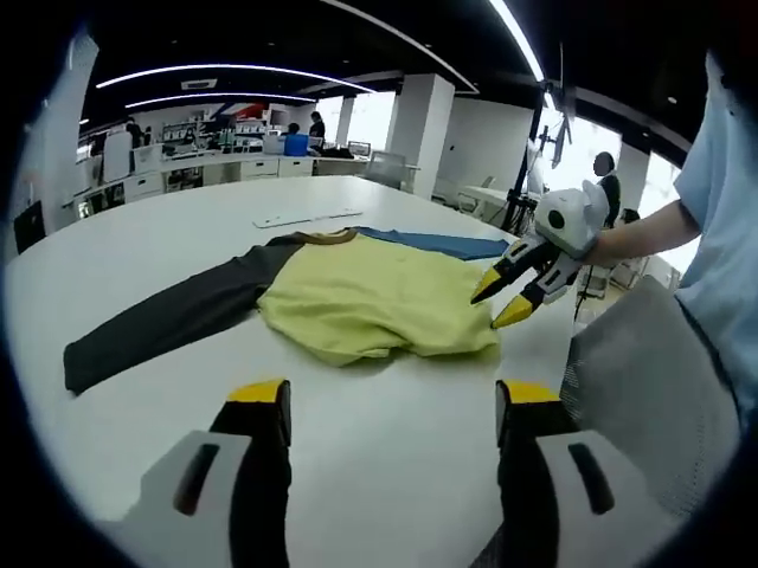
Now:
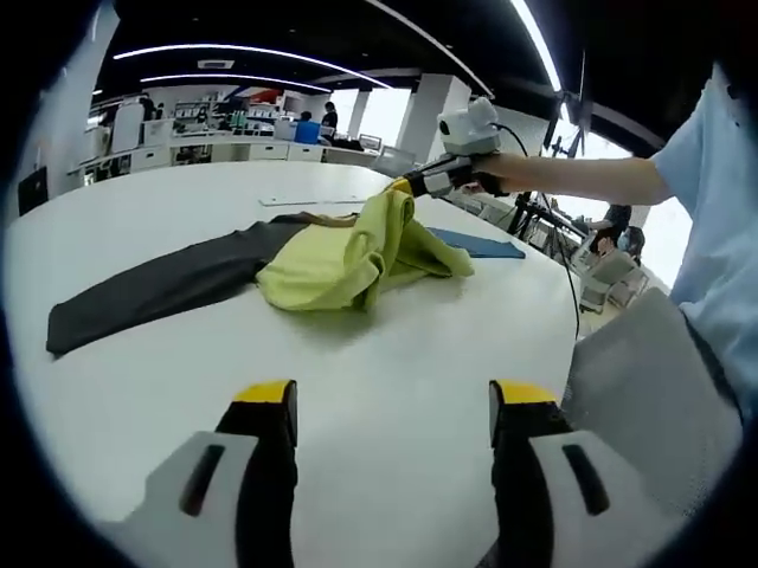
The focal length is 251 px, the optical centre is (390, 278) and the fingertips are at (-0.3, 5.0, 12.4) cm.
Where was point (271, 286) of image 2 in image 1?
[272, 311]
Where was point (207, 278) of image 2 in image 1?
[211, 308]
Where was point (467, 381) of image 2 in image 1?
[469, 385]
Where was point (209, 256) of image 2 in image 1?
[210, 285]
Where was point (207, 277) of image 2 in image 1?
[210, 307]
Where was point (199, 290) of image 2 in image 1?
[203, 320]
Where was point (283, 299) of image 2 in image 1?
[284, 323]
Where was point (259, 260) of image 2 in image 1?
[259, 286]
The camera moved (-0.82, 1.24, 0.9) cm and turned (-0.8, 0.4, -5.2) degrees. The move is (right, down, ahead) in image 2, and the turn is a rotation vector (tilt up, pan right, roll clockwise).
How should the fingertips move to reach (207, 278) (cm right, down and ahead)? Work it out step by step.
Match in image 1: (211, 308)
Lens distortion: too large to triangulate
Estimated depth ~ 21.6 cm
Right of the camera ~ -19.5 cm
Down from the camera ~ 0.0 cm
From the fingertips = (right, down, depth) - fingertips = (-19.5, 0.0, 21.6) - (-0.3, 5.0, 12.4) = (-19.2, -5.0, 9.2) cm
Between the fingers? no
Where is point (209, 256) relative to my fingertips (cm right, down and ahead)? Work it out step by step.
Match in image 1: (210, 285)
Lens distortion: too large to triangulate
Estimated depth ~ 25.1 cm
Right of the camera ~ -22.6 cm
Down from the camera ~ -2.8 cm
From the fingertips = (right, down, depth) - fingertips = (-22.6, -2.8, 25.1) - (-0.3, 5.0, 12.4) = (-22.3, -7.8, 12.7) cm
Between the fingers? no
